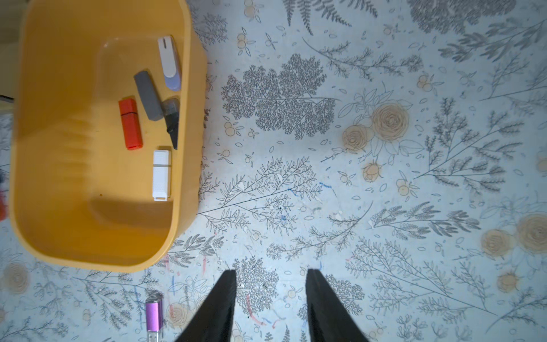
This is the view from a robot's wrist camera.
How big is the gap between the gripper tips and the purple usb flash drive near (154, 315)? Roughly is fine.
218 mm.
